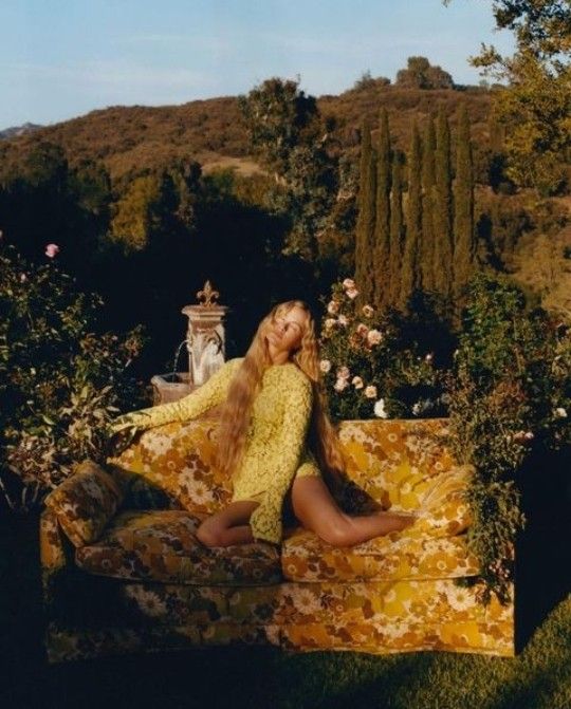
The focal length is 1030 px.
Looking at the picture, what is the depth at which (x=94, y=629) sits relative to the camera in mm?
4355

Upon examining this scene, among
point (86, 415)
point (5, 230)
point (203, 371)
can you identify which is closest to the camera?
point (86, 415)

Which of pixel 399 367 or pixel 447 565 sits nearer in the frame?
pixel 447 565

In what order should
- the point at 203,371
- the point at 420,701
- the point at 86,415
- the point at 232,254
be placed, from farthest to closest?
the point at 232,254 → the point at 203,371 → the point at 86,415 → the point at 420,701

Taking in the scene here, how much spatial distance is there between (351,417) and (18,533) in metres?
2.33

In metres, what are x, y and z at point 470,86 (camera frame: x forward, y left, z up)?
(46.59, -8.37, 12.19)

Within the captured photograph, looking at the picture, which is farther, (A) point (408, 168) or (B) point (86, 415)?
(A) point (408, 168)

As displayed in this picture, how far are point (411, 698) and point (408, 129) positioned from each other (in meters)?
35.6

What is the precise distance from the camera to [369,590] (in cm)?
432

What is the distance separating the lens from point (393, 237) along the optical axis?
2495 centimetres

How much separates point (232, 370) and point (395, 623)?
1473mm

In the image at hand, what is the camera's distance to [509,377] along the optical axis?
21.4ft

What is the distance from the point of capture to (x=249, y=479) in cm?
476

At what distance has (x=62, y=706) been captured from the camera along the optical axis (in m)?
3.99

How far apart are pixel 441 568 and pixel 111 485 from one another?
5.36ft

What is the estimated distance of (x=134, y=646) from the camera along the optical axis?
437cm

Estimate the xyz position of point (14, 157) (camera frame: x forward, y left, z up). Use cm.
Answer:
(3066, 810, 587)

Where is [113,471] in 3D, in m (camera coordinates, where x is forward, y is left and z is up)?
(5.16, 0.86, -0.59)

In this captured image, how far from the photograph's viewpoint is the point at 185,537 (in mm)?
4465

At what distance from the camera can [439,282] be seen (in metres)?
24.2

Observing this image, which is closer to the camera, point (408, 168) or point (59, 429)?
point (59, 429)

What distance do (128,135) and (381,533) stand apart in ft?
115

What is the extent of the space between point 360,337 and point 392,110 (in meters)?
35.6
